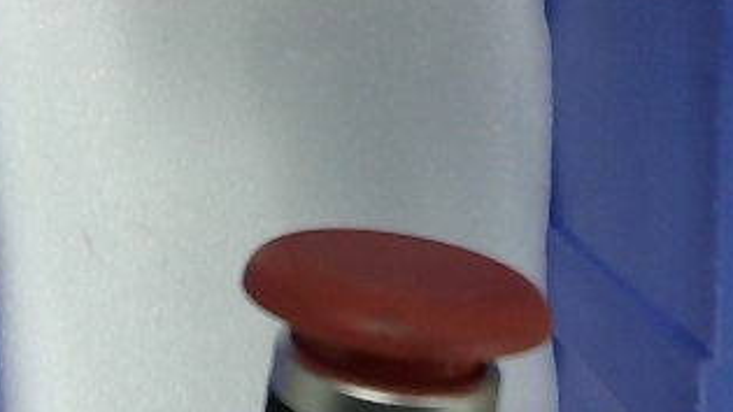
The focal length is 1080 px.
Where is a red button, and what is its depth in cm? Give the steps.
Location: (399, 313)
Endpoints: (245, 281), (542, 340)
Apparent span = √((542 - 245)² + (340 - 281)²) = 303 px
Physical span ≈ 3.7 cm
Distance from the camera = focal length · physical span / apparent span = 1080 · 3.7 / 303 = 13.2 cm
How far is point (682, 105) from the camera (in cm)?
22.5
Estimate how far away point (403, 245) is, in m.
0.14
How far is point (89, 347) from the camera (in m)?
0.33
